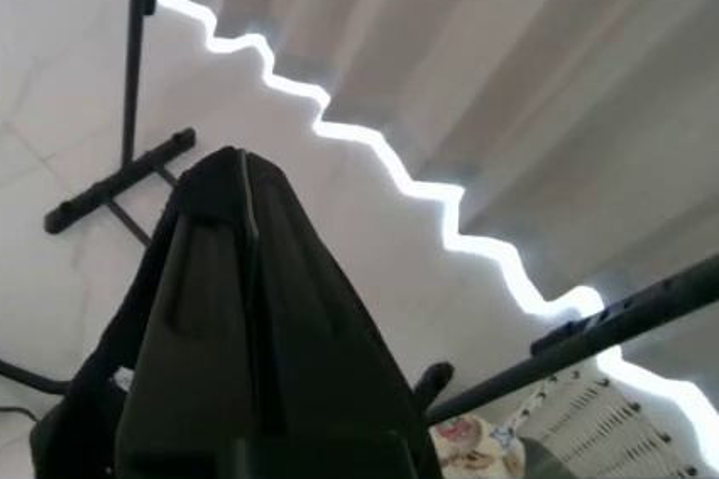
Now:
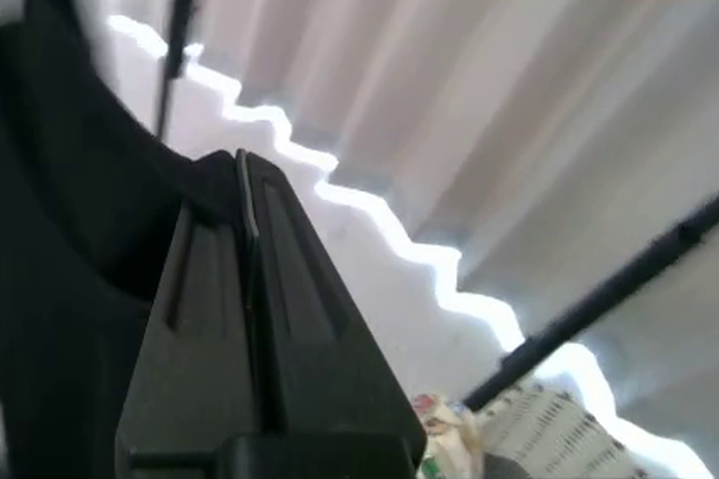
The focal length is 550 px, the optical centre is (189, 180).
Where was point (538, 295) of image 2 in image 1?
[551, 238]
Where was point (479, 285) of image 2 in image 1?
[486, 228]
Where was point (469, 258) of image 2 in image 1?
[475, 199]
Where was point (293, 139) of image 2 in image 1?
[278, 72]
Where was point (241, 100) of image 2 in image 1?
[218, 32]
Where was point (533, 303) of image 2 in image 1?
[546, 248]
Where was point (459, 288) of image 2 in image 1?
[462, 231]
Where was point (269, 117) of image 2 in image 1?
[254, 44]
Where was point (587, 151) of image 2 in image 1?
[620, 83]
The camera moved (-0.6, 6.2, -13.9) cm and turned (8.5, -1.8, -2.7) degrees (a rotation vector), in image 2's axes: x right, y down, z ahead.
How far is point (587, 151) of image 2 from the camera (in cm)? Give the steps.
Same point in image 1: (620, 83)
Lens distortion: small
With the camera's turn undone = (620, 83) rotated by (-8.5, 1.8, 2.7) degrees = (645, 185)
Parallax in x = 645 − 587 = 58 px
Pixels from centre = 645 − 189 = 456 px
Depth = (focal length × move right − pixels from centre × move ahead) / parallax = (550 × (-0.6) − 456 × (-13.9)) / 58 = (-330 − (-6338.4)) / 58 = 6008.4 / 58 = 103.6 cm
